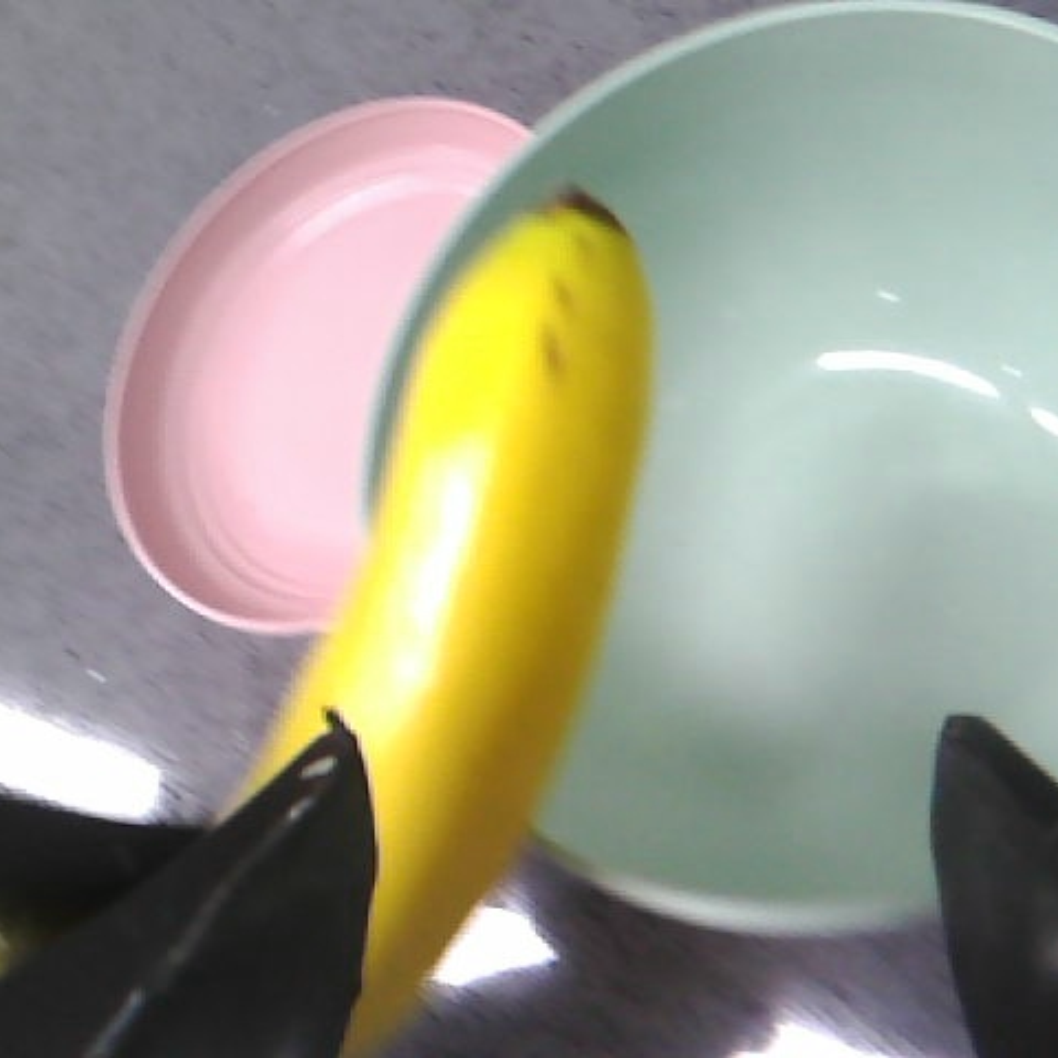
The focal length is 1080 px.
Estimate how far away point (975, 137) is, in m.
0.254
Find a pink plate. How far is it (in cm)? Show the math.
Pixel: (252, 362)
Edges: (179, 598), (379, 101)
Size in the image = √((379 - 179)² + (598 - 101)²) = 536 px
Real size ≈ 19.5 cm
Distance from the camera = focal length · real size / size in the image = 1080 · 19.5 / 536 = 39.3 cm
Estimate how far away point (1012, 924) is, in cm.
9.1
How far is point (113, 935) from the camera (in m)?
0.078
